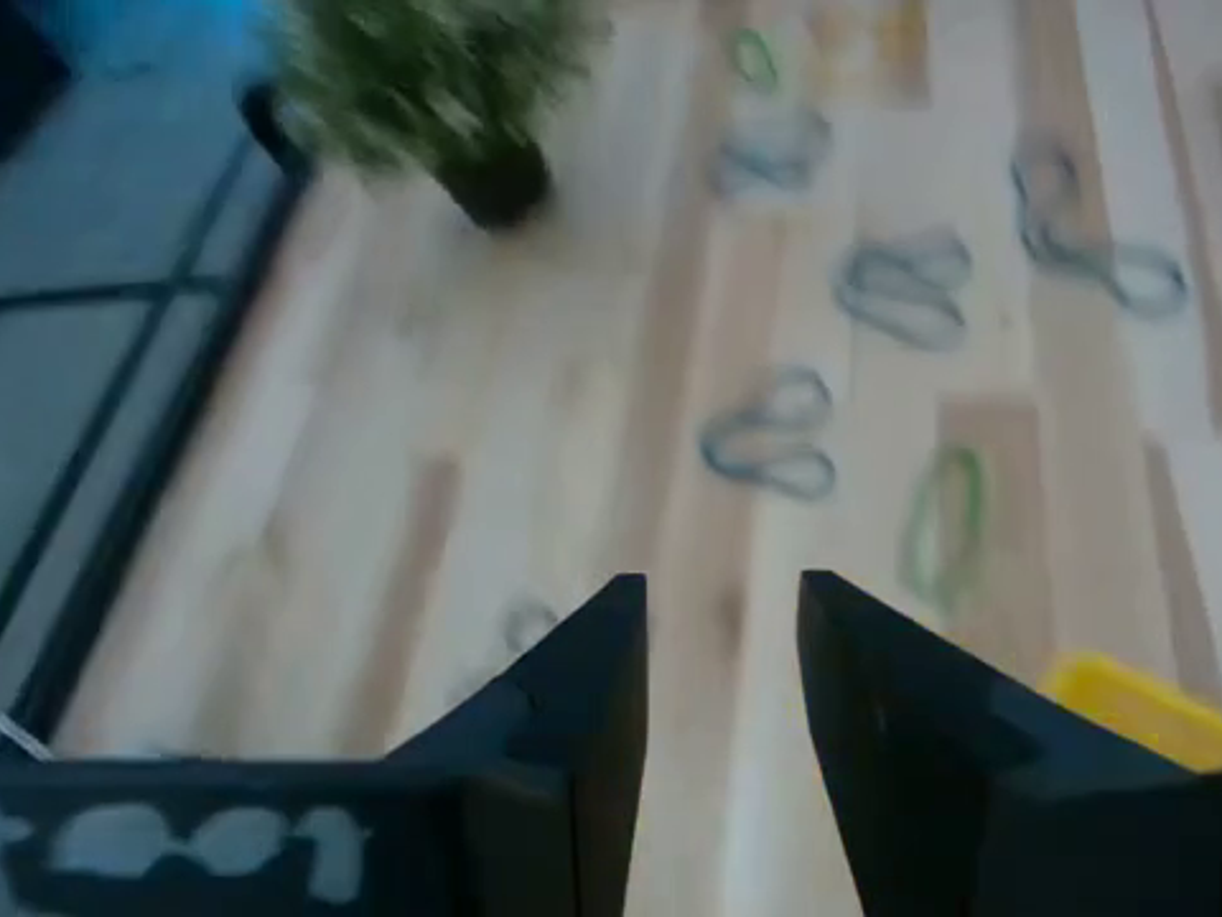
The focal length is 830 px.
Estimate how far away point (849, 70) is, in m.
0.56
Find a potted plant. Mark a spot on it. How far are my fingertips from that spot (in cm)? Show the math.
Where the fingertips would meet: at (731, 611), depth ≈ 11.0 cm
Potted plant: at (421, 85), depth ≈ 43.9 cm
Ahead = object depth − fingertip depth = 43.9 − 11.0 = 32.9 cm
Right of the fingertips ≈ -13.5 cm
Down from the fingertips ≈ -22.3 cm
Straight-line distance = √(ahead² + right² + down²) = √(32.9² + (-13.5)² + (-22.3)²) = 42.0 cm
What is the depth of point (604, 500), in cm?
44.7
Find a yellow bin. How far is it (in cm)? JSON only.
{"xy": [1121, 699], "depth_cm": 28.6}
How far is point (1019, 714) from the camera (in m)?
0.07
